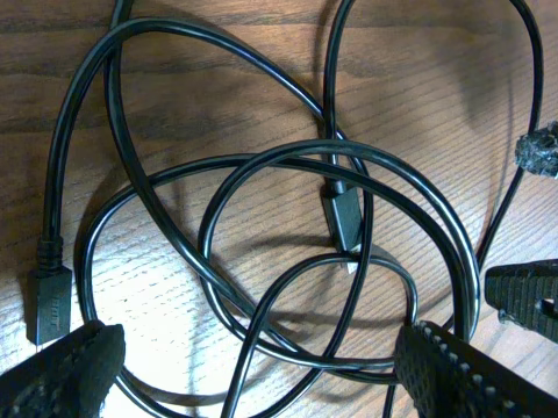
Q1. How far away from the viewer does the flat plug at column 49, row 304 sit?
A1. approx. 106mm

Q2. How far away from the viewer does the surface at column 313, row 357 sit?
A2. approx. 158mm

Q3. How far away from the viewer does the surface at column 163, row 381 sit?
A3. approx. 137mm

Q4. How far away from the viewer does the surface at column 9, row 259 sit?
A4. approx. 105mm

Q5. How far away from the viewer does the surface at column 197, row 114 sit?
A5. approx. 130mm

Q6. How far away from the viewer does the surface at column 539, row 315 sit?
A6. approx. 122mm

